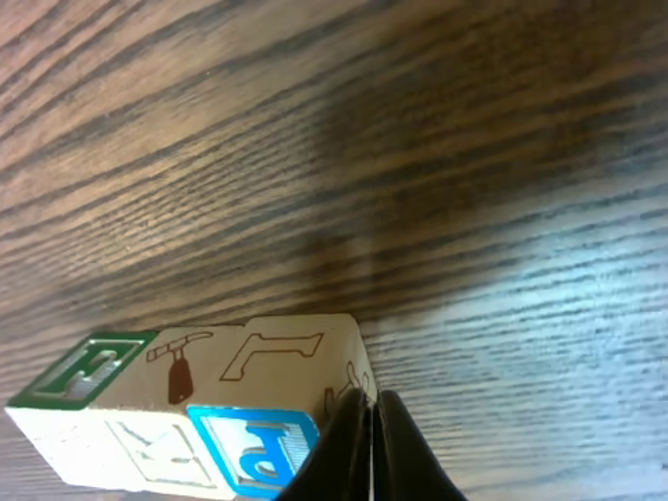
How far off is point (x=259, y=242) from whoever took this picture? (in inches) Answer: 4.2 inches
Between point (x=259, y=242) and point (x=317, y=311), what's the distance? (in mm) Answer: 22 millimetres
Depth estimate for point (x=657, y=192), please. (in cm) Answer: 7.5 centimetres
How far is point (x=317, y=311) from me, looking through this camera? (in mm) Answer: 112 millimetres
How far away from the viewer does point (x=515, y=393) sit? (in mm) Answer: 105 millimetres
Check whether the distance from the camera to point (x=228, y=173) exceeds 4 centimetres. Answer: Yes
